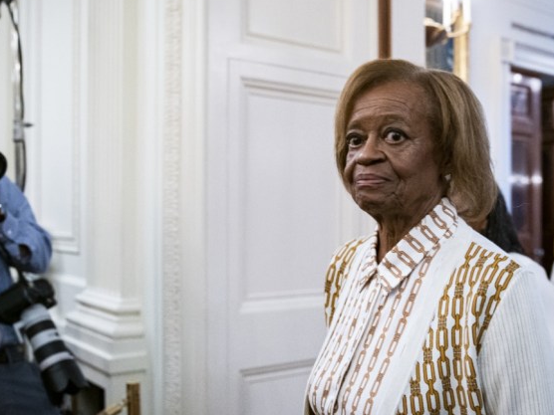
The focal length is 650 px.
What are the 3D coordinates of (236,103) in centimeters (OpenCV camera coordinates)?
(-13, -33, 208)

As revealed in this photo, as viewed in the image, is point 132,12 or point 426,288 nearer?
point 426,288

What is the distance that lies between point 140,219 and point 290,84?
2.19 ft

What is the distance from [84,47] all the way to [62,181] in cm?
54

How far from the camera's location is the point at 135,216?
2.20 m

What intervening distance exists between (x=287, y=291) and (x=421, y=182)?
1.22 meters

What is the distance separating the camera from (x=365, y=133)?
41.4 inches

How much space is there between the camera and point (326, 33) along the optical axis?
231 cm

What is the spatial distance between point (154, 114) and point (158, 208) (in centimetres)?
29

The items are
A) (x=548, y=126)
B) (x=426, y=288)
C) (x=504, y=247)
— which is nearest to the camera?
(x=426, y=288)

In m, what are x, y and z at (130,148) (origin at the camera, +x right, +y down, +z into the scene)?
(-0.48, -0.19, 2.18)

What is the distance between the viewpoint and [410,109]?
40.0 inches

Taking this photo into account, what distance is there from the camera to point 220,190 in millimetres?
2041

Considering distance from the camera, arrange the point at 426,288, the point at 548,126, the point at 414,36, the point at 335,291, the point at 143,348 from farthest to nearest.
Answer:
the point at 548,126 > the point at 414,36 > the point at 143,348 > the point at 335,291 > the point at 426,288

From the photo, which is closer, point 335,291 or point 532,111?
point 335,291

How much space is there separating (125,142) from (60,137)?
0.58 meters

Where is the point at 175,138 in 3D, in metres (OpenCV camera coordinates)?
(-0.31, -0.21, 2.05)

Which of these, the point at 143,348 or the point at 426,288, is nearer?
the point at 426,288

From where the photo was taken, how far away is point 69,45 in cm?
252

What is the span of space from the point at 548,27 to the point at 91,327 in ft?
12.5

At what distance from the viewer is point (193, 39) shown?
203cm

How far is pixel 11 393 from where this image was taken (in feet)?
5.74

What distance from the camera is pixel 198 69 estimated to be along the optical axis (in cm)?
201
